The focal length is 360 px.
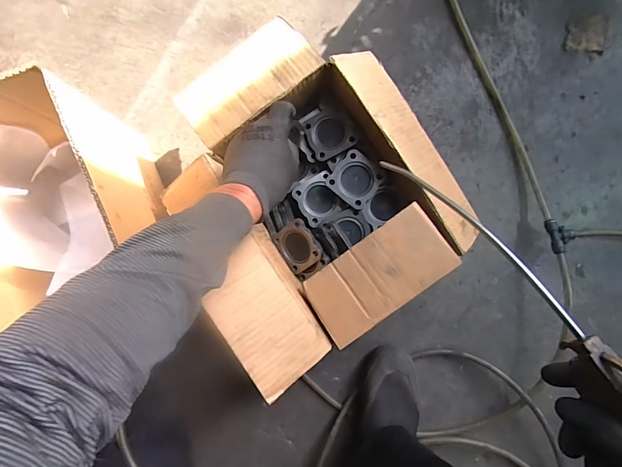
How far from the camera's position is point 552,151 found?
0.606m

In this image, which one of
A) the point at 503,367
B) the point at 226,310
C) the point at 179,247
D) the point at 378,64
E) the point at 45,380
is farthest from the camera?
the point at 503,367

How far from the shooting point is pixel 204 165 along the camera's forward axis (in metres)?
0.474

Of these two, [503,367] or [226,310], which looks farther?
[503,367]

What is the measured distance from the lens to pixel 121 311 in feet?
0.829

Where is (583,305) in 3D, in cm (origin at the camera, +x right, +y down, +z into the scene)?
(45.2, 11.9, 59.1)

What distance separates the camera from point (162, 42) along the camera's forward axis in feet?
2.064

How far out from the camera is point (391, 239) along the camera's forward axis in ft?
1.548

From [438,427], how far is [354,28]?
27.58 inches

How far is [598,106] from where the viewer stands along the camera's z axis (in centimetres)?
60.7

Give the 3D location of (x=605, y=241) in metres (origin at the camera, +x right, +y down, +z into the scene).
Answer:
(0.483, 0.013, 0.584)

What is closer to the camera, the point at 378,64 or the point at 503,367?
the point at 378,64

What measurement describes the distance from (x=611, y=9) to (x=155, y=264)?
2.686 ft

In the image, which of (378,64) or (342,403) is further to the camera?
(342,403)

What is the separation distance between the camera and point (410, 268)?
0.469m

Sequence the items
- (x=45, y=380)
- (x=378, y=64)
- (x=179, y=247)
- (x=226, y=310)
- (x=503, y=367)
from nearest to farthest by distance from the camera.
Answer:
(x=45, y=380) → (x=179, y=247) → (x=226, y=310) → (x=378, y=64) → (x=503, y=367)

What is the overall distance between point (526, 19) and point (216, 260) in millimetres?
669

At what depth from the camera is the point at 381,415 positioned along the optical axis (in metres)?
0.553

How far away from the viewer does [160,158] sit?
631mm

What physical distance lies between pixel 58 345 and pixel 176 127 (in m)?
0.488

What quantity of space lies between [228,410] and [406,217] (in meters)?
0.467

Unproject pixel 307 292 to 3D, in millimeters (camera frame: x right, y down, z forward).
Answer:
(-5, 81, 487)

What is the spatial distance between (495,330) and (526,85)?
422 mm
